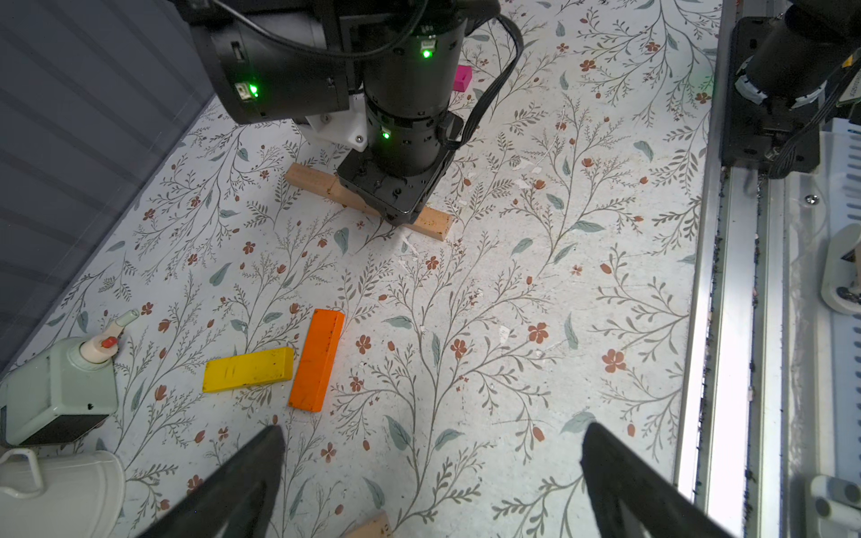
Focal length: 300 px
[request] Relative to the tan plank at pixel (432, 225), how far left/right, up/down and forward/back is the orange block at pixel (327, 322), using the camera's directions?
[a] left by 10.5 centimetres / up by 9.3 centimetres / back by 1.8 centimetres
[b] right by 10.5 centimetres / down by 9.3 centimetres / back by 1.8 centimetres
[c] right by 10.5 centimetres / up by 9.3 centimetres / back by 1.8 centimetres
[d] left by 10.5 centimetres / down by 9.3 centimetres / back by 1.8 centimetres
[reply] d
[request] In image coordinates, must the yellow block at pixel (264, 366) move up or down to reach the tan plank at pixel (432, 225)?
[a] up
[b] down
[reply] a
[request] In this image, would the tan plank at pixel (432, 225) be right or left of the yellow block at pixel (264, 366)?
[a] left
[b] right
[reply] b
